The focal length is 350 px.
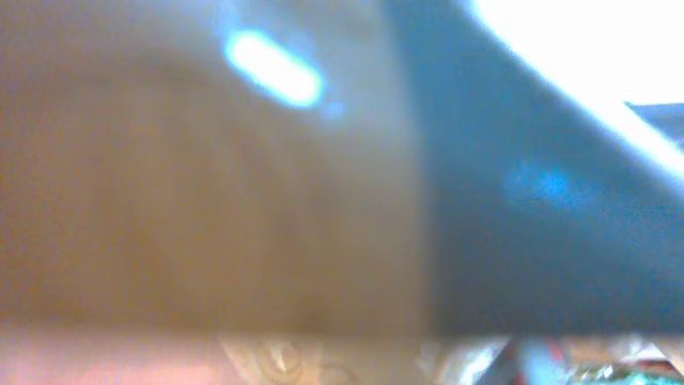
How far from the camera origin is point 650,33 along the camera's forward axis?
424 millimetres
